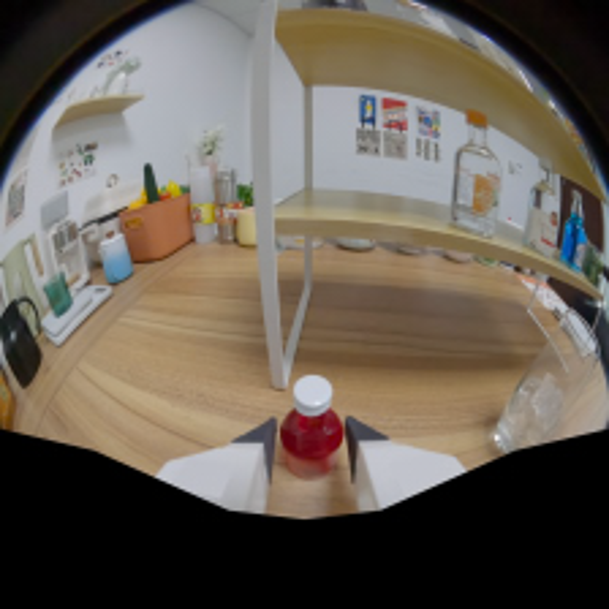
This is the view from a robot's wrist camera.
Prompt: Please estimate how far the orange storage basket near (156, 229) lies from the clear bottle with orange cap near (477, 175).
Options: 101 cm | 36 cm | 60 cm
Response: 60 cm

